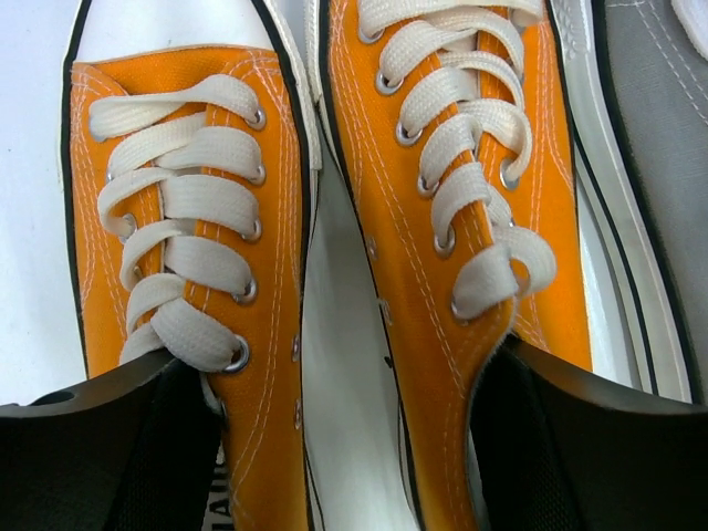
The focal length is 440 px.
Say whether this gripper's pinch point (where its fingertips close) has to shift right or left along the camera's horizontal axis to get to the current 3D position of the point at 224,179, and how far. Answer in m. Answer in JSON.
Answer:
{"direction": "left", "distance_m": 0.031}

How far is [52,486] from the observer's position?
2.31 inches

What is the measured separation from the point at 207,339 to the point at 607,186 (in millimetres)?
142

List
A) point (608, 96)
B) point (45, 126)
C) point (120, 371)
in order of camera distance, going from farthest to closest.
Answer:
point (45, 126)
point (608, 96)
point (120, 371)

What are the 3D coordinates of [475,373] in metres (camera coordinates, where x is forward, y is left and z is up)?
(0.103, -0.028, -0.025)

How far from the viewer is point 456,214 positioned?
10.4 centimetres

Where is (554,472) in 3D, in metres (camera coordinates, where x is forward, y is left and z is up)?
(0.076, -0.035, -0.036)

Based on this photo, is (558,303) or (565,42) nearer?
(558,303)

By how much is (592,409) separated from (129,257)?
0.364 ft

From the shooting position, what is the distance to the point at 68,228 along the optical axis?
0.16 meters

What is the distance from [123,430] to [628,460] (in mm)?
77

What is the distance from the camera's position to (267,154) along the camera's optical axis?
12.3 centimetres

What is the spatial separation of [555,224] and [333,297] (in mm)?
82

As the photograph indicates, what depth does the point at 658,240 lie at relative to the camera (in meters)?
0.14

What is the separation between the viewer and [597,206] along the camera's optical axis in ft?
0.53

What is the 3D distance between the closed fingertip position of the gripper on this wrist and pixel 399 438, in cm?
5.4

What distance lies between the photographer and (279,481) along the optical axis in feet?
0.35

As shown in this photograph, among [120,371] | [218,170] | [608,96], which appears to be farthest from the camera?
[608,96]

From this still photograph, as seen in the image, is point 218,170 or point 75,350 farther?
point 75,350

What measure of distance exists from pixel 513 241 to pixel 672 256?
7.4 centimetres

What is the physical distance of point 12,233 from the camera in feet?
0.54

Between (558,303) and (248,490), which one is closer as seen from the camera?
(248,490)

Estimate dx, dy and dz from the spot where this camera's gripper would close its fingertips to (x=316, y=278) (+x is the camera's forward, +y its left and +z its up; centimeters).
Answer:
(1.8, 1.1, 1.4)

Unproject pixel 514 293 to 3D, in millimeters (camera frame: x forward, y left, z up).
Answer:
(95, -35, -6)

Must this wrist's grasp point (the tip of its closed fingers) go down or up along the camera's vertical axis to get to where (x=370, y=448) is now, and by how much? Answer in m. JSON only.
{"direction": "down", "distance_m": 0.052}

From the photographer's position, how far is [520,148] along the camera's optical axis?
0.12 meters

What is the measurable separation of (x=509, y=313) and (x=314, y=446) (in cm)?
10.4
